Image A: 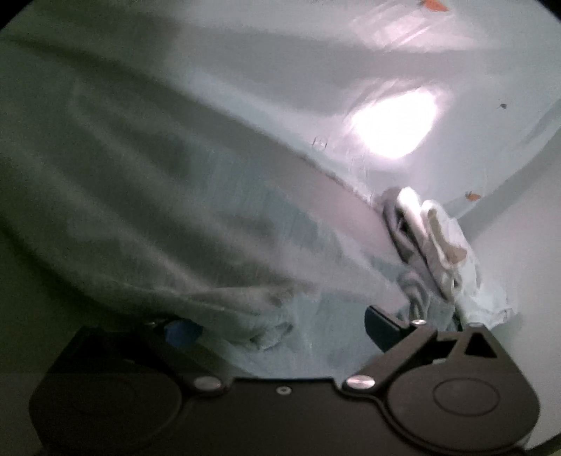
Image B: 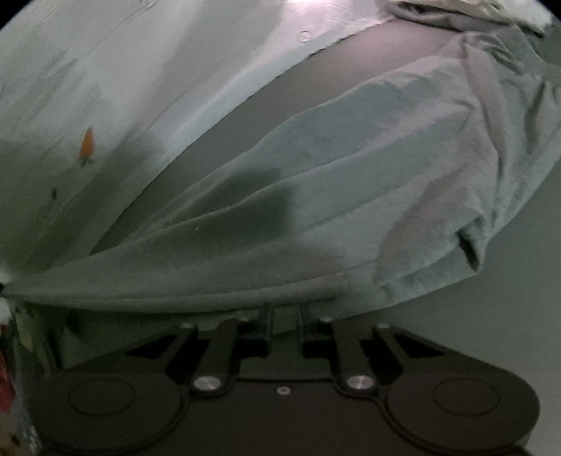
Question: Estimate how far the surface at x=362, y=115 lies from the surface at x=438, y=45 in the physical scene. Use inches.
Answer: 10.0 in

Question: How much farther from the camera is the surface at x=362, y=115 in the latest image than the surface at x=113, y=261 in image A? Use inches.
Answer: 3.6 in

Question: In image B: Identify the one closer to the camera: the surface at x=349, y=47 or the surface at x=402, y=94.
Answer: The surface at x=402, y=94

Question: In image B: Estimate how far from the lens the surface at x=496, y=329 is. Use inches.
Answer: 5.1 in

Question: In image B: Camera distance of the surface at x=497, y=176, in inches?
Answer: 6.2 in

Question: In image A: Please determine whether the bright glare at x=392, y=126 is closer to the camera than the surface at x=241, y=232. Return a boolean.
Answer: False

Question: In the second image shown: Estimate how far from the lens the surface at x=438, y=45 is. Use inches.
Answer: 10.8 in

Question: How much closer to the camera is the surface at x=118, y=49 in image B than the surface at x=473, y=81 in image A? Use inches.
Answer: 4.2 in

